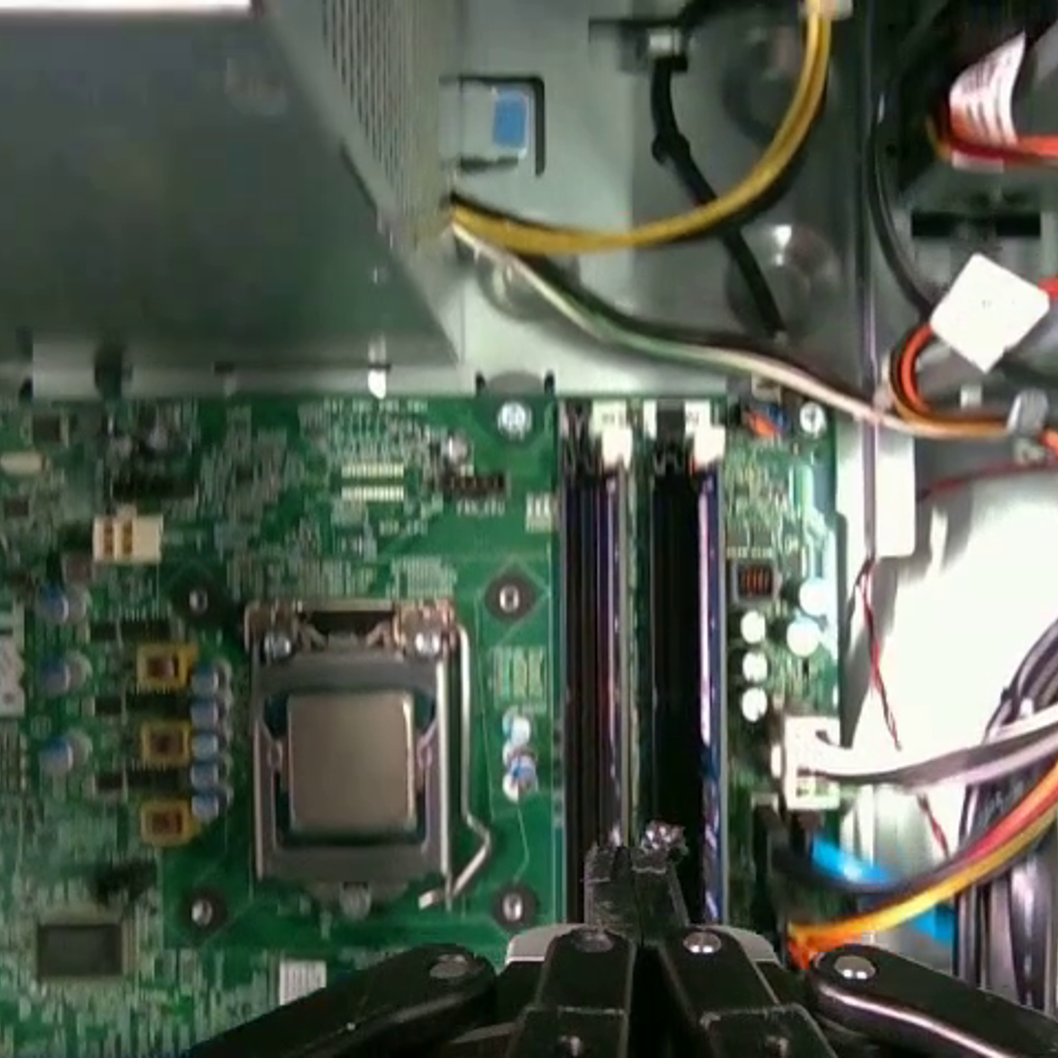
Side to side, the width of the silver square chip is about 1.2 in.
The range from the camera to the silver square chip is 8.1 in.
